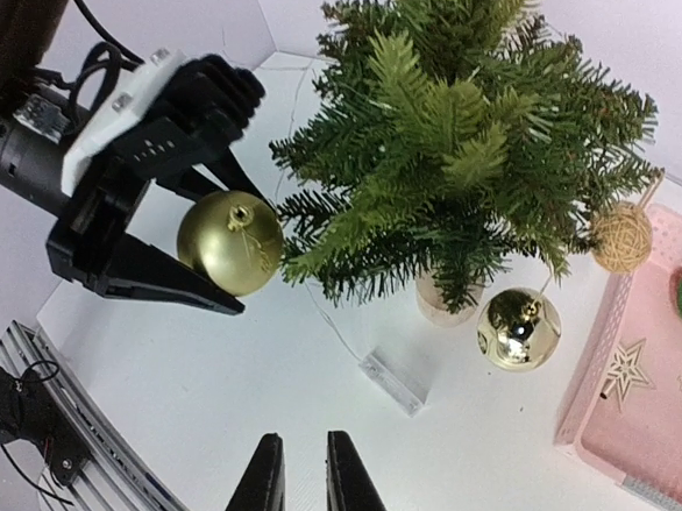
To move the view from the shiny gold bauble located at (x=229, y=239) over to the twine ball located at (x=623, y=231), should the frame pan right or left? Right
Suppose the picture is spun 180°: on which side of the twine ball does the shiny gold bauble land, left or right? Right
